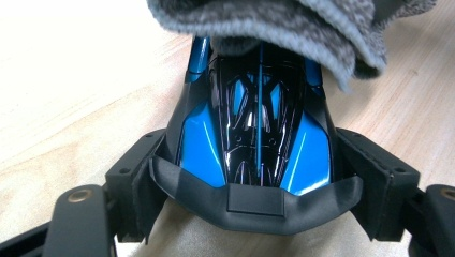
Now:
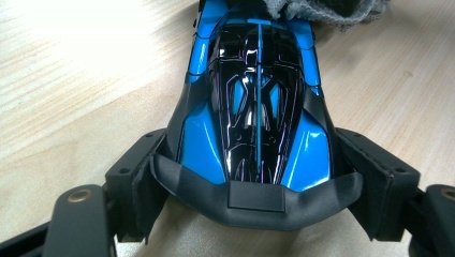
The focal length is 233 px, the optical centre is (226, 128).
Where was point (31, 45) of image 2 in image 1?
[29, 44]
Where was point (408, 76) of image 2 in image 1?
[413, 75]
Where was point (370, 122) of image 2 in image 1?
[374, 123]
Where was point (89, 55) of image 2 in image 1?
[88, 54]
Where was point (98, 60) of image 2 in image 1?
[96, 60]
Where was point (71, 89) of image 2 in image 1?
[70, 90]
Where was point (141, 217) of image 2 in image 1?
on the gripper
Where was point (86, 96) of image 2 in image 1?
[85, 98]
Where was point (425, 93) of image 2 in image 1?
[430, 93]
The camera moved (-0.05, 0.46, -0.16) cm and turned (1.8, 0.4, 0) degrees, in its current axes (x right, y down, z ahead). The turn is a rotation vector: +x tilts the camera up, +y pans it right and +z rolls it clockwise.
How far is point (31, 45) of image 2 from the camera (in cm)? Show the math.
In image 1: (29, 44)
Lens distortion: small
Without the rotation = (29, 44) rotated by (-1.8, -0.4, 0) degrees = (28, 52)
Disparity in y = 52 - 45 = 7 px, too small to triangulate
Estimated depth ≈ 13.9 cm
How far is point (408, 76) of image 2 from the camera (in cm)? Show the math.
In image 1: (413, 75)
Lens distortion: small
Without the rotation = (413, 75) rotated by (-1.8, -0.4, 0) degrees = (409, 83)
Disparity in y = 83 - 76 = 7 px, too small to triangulate
Estimated depth ≈ 14.9 cm
